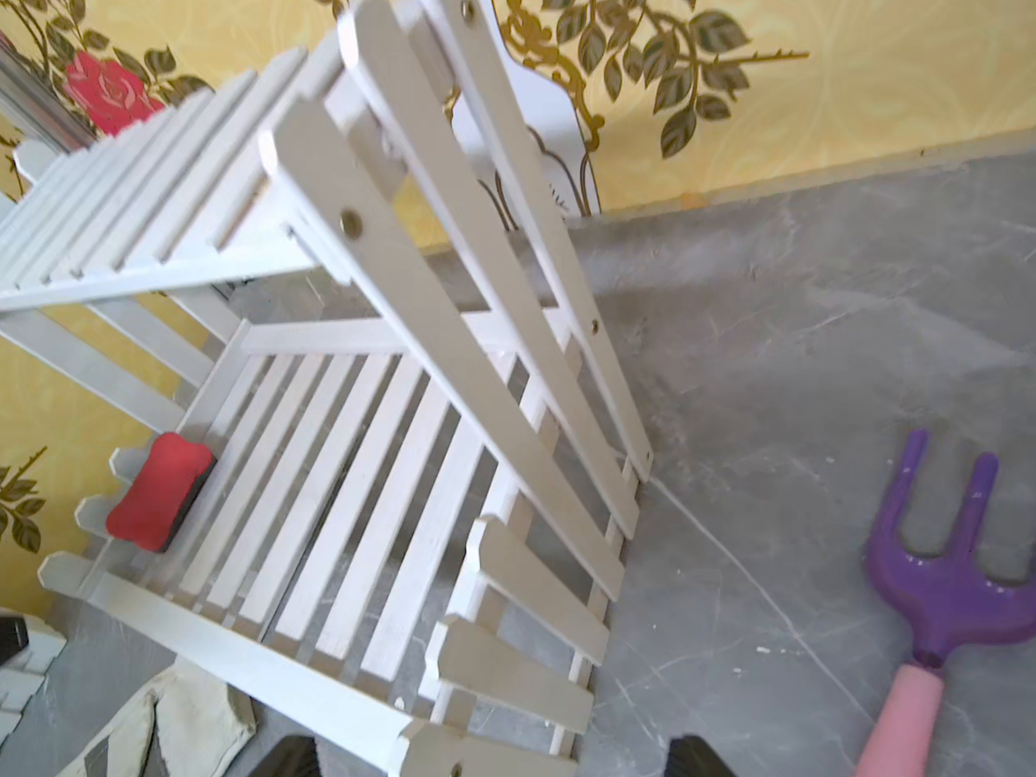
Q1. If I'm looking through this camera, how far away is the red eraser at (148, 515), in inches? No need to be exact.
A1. 13 inches

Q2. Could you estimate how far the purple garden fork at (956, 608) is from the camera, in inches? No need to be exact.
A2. 10 inches

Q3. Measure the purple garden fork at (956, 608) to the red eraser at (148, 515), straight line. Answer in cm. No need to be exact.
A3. 45 centimetres

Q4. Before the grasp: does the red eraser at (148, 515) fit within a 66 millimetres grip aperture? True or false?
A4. true

